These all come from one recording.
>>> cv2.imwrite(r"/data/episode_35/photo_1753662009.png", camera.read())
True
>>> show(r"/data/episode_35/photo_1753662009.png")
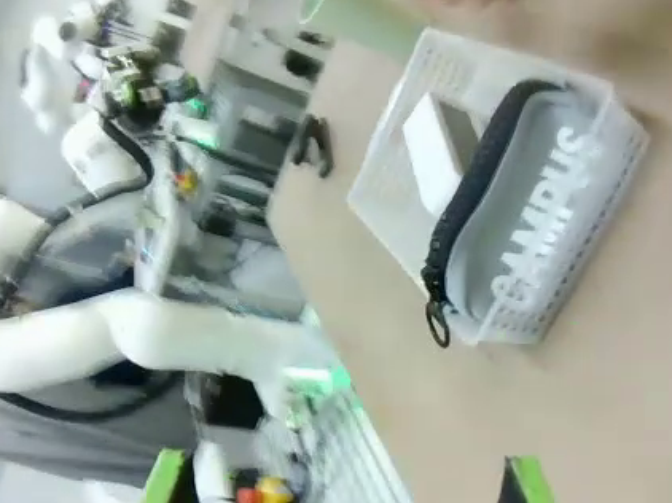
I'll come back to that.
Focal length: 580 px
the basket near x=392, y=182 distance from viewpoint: 64 cm
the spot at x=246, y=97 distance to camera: 214 cm
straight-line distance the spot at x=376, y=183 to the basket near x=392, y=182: 2 cm
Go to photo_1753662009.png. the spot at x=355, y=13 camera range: 65 cm
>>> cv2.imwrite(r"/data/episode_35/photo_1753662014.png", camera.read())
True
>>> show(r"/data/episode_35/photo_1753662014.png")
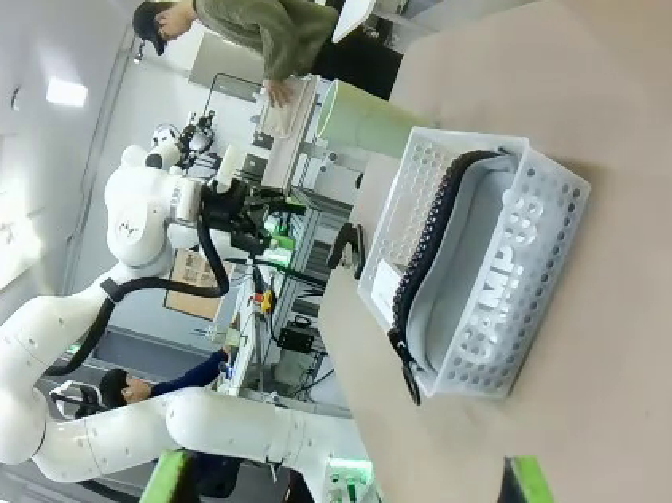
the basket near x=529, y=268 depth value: 43 cm
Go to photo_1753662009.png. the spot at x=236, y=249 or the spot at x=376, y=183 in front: the spot at x=376, y=183
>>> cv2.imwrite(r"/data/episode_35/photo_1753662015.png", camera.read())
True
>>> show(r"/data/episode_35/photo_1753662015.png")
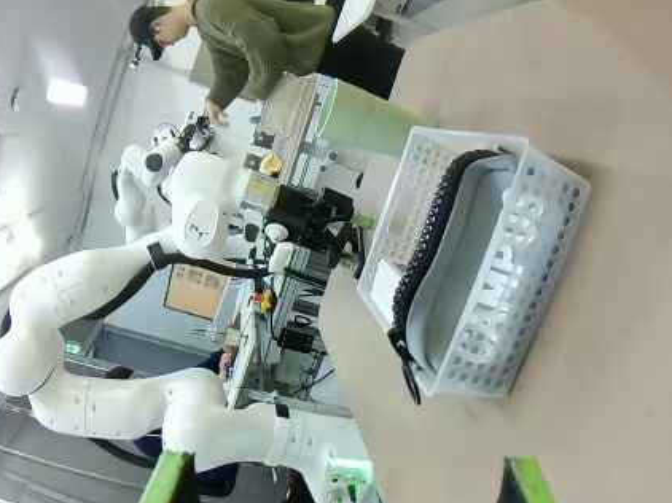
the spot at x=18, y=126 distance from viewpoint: 307 cm
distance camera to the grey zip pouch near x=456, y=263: 46 cm
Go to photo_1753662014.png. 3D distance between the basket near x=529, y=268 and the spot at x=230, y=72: 461 cm
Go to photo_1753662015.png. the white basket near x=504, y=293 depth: 42 cm
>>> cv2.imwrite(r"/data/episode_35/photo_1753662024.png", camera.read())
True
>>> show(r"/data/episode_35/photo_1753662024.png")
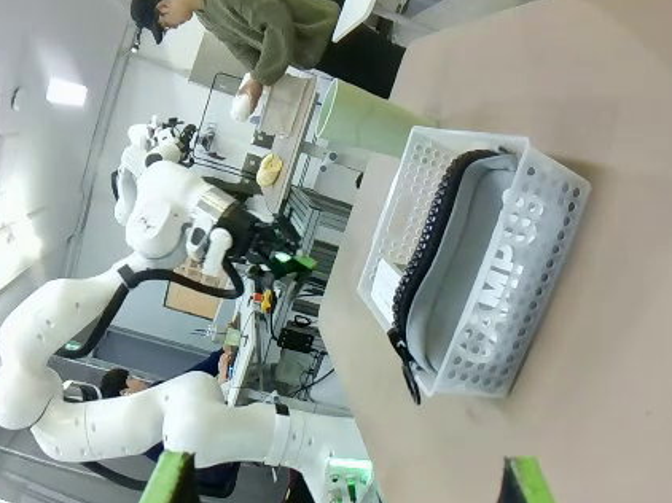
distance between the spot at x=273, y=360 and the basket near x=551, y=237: 202 cm
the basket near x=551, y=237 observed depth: 42 cm
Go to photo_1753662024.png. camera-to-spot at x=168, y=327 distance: 428 cm
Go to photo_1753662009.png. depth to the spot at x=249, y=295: 226 cm
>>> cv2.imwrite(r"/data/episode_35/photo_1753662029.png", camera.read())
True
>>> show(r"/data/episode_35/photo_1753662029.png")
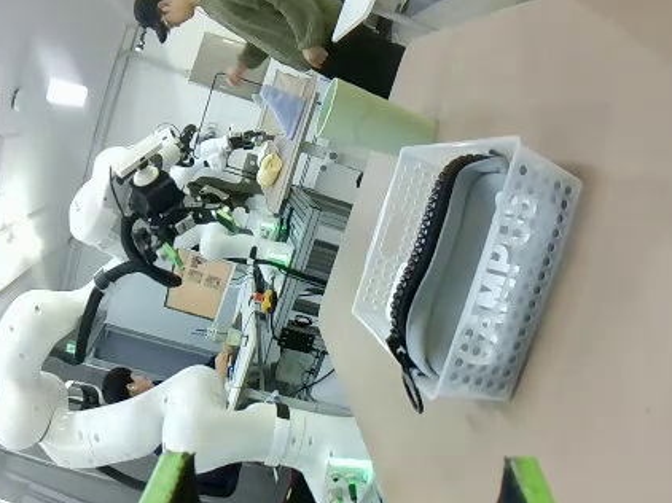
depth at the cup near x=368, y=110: 75 cm
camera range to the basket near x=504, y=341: 44 cm
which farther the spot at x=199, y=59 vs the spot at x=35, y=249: the spot at x=199, y=59
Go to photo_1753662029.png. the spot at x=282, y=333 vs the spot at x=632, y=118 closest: the spot at x=632, y=118
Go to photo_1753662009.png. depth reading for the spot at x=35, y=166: 429 cm
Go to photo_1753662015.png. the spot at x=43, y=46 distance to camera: 308 cm
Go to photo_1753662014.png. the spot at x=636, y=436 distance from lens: 31 cm
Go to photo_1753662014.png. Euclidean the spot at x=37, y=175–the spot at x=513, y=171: 386 cm
